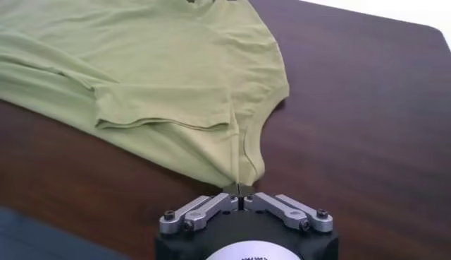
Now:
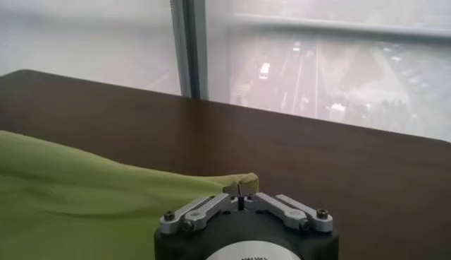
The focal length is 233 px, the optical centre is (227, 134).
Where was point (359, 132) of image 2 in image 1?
[351, 15]
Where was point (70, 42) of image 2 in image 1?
out of view
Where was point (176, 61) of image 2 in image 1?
out of view
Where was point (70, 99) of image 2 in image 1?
out of view
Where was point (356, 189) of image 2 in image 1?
[341, 56]
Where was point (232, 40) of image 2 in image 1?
out of view
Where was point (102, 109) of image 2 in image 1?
out of view
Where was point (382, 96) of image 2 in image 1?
out of view
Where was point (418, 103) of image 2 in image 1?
out of view
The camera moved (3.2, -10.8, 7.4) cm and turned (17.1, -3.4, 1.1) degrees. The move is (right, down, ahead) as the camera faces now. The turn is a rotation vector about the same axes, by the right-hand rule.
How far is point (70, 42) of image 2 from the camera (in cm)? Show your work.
In image 1: out of view, so can't triangulate
Estimated depth ~ 80.9 cm
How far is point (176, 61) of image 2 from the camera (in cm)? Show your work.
In image 1: out of view, so can't triangulate
Estimated depth ~ 75.1 cm
